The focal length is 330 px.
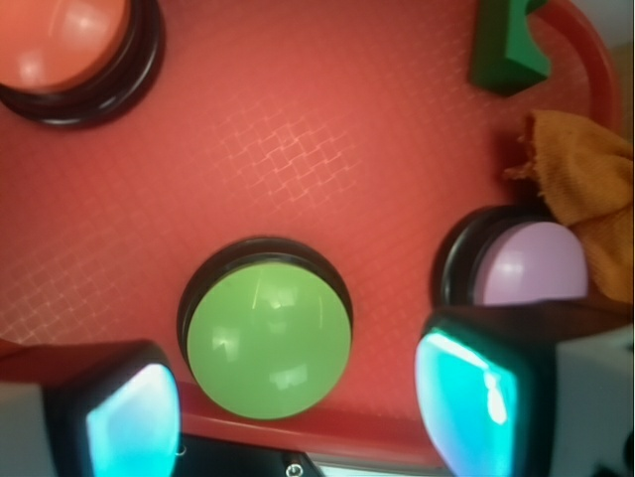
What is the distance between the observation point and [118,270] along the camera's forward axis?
158 mm

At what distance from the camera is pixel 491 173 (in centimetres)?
18.8

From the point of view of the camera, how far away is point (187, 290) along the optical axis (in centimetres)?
14.6

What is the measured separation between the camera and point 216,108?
0.159m

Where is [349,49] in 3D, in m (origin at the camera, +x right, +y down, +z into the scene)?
(0.025, -0.102, 0.168)

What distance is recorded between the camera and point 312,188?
17.1 centimetres

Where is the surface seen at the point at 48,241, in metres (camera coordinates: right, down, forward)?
(-0.123, -0.001, 0.151)

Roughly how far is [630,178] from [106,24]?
250 millimetres

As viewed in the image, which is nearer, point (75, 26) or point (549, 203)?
point (75, 26)

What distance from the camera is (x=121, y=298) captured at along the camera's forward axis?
15.9 cm

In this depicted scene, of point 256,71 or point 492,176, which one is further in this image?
point 492,176

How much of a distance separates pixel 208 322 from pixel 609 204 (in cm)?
19.8

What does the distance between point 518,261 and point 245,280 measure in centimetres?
13.3

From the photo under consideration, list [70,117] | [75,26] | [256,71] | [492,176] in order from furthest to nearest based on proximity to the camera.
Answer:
[492,176]
[256,71]
[70,117]
[75,26]

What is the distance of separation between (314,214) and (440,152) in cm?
8.0

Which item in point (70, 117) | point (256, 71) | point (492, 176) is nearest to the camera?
point (70, 117)

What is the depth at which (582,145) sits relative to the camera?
15.6 cm

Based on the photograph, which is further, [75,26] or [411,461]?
[411,461]

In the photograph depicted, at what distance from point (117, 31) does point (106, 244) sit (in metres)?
0.094

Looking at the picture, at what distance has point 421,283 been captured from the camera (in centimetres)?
18.6

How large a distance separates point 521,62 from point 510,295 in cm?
11.7

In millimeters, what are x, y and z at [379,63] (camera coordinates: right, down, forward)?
(42, -96, 171)

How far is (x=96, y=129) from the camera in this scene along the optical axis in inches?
5.91
